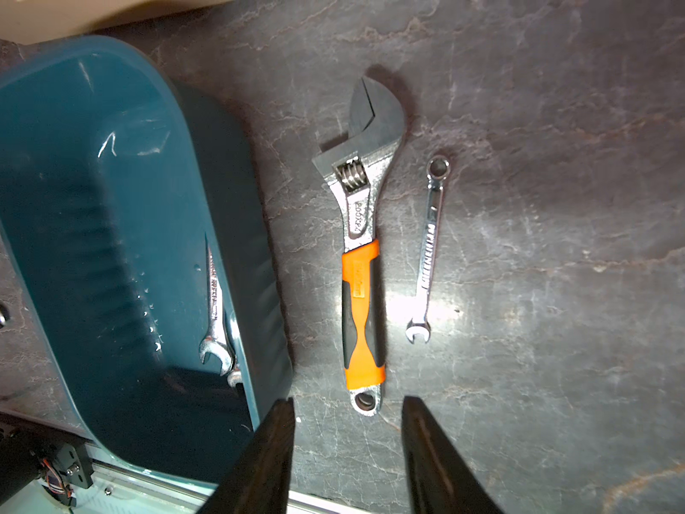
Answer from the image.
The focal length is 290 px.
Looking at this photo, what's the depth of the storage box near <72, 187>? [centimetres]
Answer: 21.2
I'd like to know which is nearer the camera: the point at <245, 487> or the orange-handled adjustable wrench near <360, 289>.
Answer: point at <245, 487>
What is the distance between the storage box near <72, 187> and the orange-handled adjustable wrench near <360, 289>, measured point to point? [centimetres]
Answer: 22.2
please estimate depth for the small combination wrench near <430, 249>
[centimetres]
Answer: 17.4
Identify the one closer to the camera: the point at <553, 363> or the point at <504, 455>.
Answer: point at <553, 363>
